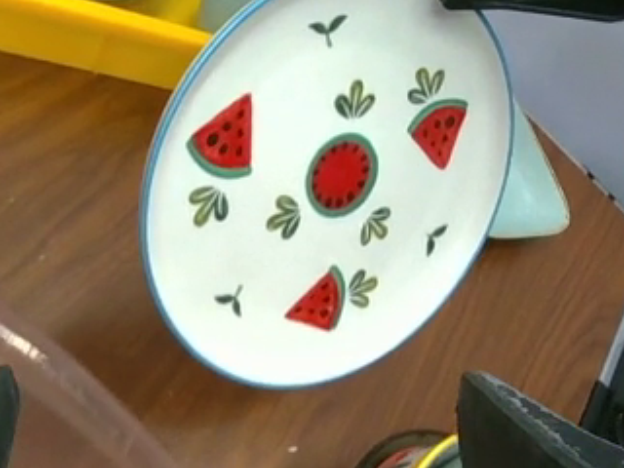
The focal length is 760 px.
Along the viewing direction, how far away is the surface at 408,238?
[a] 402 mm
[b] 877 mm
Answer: [a] 402 mm
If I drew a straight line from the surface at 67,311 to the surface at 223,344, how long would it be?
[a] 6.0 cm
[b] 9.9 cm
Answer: [b] 9.9 cm
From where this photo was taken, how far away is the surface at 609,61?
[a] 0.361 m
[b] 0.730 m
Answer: [b] 0.730 m
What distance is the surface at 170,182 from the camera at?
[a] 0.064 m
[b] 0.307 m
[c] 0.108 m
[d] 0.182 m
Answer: [b] 0.307 m
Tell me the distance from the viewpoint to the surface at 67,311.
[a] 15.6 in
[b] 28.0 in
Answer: [a] 15.6 in
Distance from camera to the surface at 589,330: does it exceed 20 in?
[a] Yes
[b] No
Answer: [a] Yes
